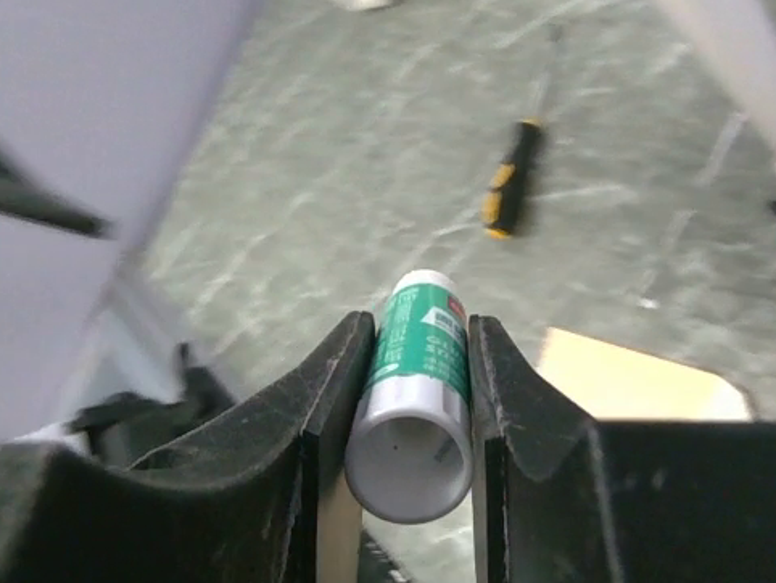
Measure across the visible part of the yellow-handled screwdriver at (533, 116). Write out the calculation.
Actual span ≈ 15.7 cm
Endpoints: (494, 236), (561, 35)
Span in the image = √((561 - 494)² + (236 - 35)²) = 212 px
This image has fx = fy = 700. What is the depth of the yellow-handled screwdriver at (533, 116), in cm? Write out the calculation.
Distance from the camera = focal length × actual span / span in the image = 700 × 15.7 / 212 = 51.8 cm
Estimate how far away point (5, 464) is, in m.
0.03
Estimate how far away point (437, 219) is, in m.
0.54
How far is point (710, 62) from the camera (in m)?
0.24
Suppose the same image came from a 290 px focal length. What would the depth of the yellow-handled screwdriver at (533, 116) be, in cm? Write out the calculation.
Distance from the camera = focal length × actual span / span in the image = 290 × 15.7 / 212 = 21.5 cm
